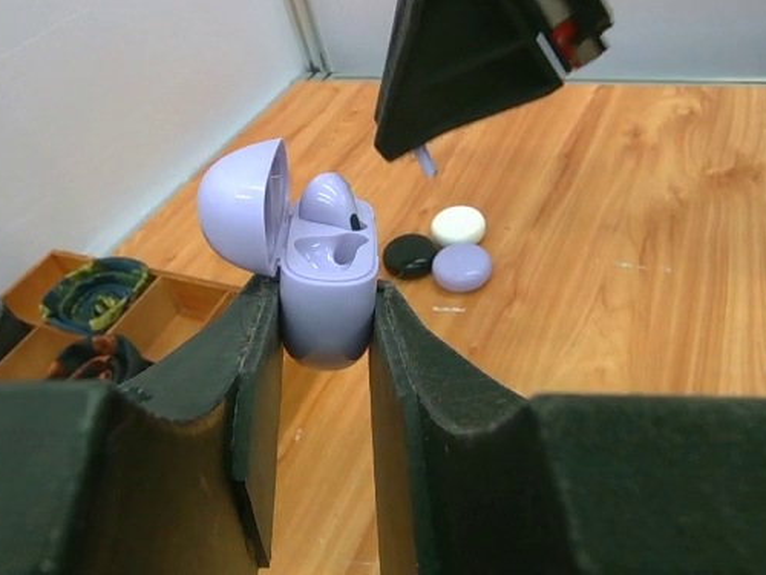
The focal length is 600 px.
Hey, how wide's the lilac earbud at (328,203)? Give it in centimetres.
The physical width of the lilac earbud at (328,203) comes out to 1.2 centimetres.
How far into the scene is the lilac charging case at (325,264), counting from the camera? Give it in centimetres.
The range from the camera to the lilac charging case at (325,264) is 12.2 centimetres.
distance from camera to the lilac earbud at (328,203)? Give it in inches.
The lilac earbud at (328,203) has a depth from the camera of 5.4 inches.
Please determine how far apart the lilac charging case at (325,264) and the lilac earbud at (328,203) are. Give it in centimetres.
The distance of the lilac charging case at (325,264) from the lilac earbud at (328,203) is about 2.1 centimetres.
